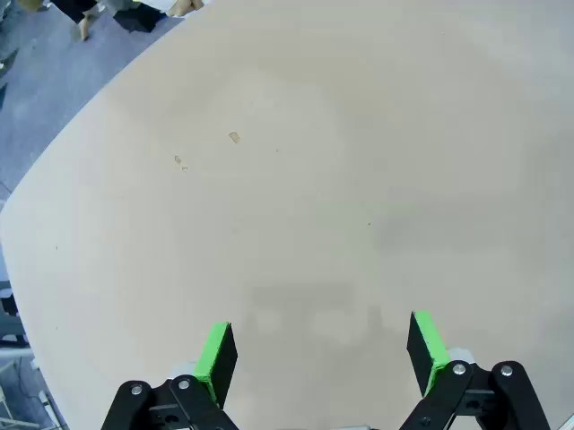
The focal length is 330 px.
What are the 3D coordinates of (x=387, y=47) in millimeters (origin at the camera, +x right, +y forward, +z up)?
(95, 262, 158)

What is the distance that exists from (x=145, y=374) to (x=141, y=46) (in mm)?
1806

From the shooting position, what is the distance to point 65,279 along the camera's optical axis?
30.2cm

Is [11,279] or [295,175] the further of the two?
[11,279]

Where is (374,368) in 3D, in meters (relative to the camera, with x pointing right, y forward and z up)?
(0.067, 0.221, -0.114)

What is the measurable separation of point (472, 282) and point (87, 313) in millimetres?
362

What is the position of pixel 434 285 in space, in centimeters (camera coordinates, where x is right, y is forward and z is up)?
(11.1, 22.2, -5.0)

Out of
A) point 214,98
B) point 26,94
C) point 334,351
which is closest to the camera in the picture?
point 334,351

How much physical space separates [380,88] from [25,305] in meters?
0.483

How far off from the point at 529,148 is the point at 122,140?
0.396 m

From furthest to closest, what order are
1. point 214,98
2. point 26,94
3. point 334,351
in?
point 26,94
point 214,98
point 334,351

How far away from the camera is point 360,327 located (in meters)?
0.230

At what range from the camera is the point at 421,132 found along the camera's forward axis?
9.58 inches

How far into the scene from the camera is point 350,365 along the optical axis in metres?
0.226

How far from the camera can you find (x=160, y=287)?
272 mm

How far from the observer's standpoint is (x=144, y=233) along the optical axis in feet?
0.934

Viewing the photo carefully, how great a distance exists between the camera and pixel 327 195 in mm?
252

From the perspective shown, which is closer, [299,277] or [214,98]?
[299,277]

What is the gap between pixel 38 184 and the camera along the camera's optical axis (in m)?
0.339

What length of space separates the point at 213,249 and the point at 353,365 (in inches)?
5.76

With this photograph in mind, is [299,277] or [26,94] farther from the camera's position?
[26,94]

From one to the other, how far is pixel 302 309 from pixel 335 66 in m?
0.212

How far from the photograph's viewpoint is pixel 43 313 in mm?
305
